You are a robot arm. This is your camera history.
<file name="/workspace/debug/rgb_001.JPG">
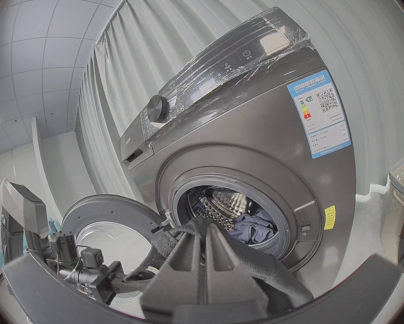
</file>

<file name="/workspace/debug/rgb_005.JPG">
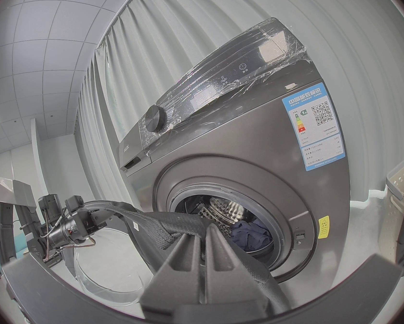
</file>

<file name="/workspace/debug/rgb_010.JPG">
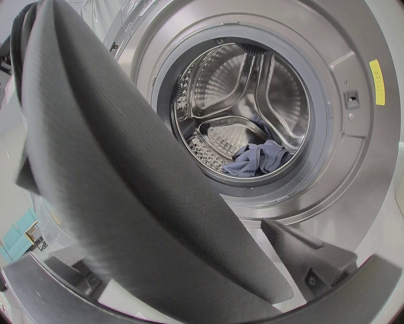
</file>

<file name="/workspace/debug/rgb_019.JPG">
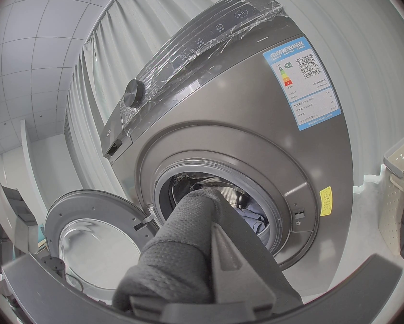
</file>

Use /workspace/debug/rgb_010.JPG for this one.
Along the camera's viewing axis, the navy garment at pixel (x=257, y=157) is 284 mm out.
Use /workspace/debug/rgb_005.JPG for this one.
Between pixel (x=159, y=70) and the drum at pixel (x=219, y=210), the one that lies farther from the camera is pixel (x=159, y=70).
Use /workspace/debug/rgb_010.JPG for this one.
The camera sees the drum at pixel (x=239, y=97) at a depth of 392 mm.
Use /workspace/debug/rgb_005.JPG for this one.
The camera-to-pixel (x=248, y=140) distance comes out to 183 mm.
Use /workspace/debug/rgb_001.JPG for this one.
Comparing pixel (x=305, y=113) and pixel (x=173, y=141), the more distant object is pixel (x=173, y=141).
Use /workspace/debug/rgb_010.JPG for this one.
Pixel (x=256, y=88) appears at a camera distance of 350 mm.
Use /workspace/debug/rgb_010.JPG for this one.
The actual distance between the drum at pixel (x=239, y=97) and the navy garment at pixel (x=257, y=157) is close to 236 mm.
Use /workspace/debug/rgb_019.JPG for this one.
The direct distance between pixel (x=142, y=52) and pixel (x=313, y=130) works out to 1230 mm.
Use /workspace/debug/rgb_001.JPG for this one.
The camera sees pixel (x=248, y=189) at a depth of 218 mm.
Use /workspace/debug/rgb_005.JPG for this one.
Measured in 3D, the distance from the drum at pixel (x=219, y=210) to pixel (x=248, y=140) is 540 mm.
